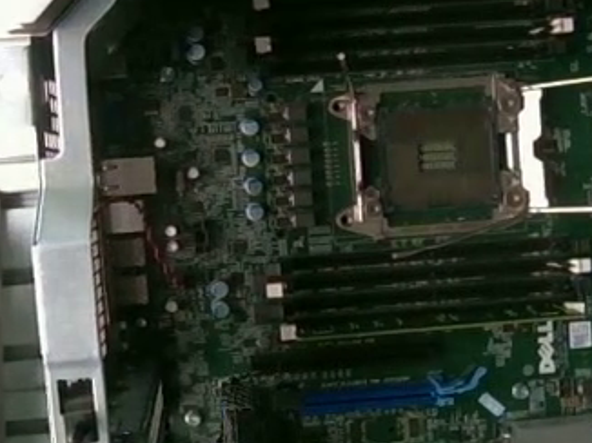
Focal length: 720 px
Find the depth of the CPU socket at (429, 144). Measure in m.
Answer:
0.350 m
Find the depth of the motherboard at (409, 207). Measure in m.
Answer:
0.351 m
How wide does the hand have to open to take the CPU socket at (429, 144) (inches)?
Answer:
3.2 in
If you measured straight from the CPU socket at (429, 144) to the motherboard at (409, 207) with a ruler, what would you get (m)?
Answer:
0.033 m
